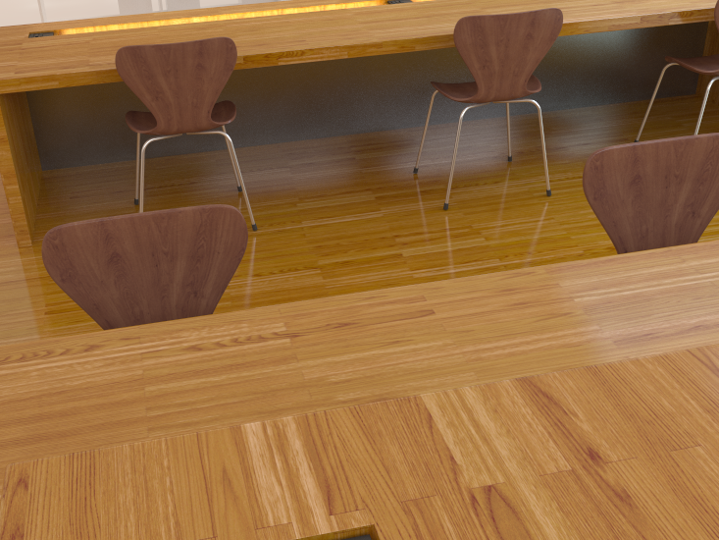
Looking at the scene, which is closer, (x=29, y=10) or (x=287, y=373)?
(x=287, y=373)

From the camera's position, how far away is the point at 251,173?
3591 millimetres

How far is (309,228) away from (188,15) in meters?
1.05

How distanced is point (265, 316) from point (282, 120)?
248 centimetres

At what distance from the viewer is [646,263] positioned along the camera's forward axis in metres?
1.63

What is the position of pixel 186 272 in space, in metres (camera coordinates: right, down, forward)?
(-0.34, 0.00, 1.70)

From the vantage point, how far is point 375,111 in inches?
155

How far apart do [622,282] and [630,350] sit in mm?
215

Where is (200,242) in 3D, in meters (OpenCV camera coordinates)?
(-0.31, -0.05, 1.68)

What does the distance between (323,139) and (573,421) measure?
336 centimetres

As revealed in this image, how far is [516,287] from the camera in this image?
61.4 inches

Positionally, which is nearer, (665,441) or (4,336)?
(665,441)

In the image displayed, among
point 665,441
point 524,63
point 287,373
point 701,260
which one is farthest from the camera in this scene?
point 524,63

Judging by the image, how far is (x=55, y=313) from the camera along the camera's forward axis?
8.68 feet

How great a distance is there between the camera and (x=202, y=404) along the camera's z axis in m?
1.27

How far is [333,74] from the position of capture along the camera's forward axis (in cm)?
380

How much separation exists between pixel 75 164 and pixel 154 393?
264 centimetres

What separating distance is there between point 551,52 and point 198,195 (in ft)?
5.81

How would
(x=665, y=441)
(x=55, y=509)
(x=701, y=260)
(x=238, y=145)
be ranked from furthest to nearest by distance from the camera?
1. (x=238, y=145)
2. (x=701, y=260)
3. (x=665, y=441)
4. (x=55, y=509)

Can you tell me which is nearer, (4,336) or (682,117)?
(4,336)

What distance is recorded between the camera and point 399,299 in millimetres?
1525

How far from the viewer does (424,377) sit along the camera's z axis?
133 centimetres

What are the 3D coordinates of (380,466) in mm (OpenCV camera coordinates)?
(14, 136, 599)
